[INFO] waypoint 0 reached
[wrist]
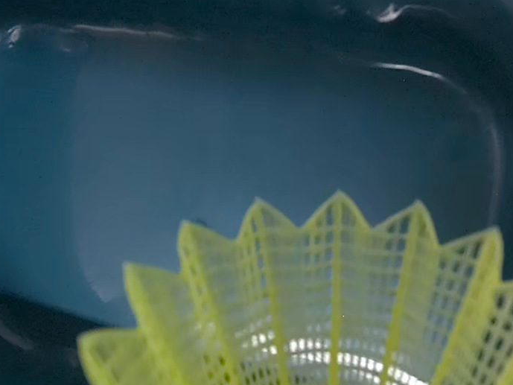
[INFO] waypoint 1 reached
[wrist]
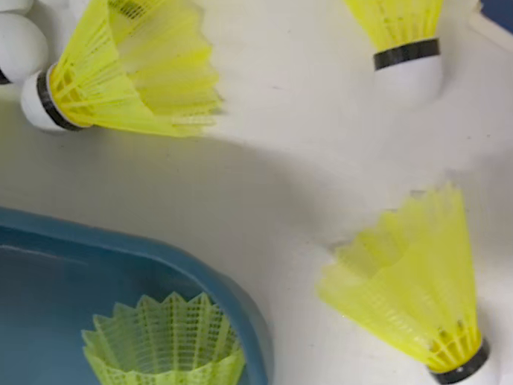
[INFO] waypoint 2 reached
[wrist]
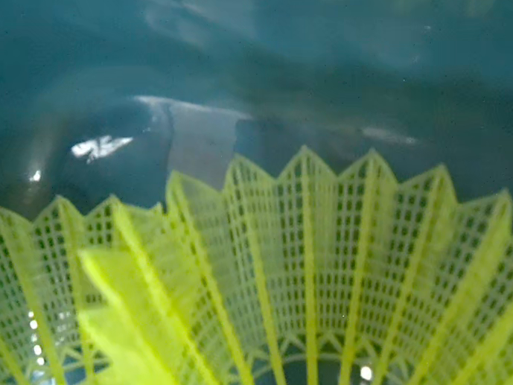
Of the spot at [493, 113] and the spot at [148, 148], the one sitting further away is the spot at [148, 148].
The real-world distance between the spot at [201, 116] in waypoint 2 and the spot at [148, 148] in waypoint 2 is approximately 1.5 centimeters.
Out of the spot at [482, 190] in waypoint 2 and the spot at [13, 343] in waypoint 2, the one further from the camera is the spot at [13, 343] in waypoint 2.
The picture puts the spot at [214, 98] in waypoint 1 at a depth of 23.2 centimeters.
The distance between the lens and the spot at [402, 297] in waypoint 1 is 17.6 centimeters.
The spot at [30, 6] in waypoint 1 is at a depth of 25.2 centimeters.
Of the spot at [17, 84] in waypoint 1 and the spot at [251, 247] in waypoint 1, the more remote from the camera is the spot at [17, 84] in waypoint 1.
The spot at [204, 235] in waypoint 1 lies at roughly 22.7 centimeters from the camera.
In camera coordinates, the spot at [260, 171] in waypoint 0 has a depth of 18.8 centimeters.
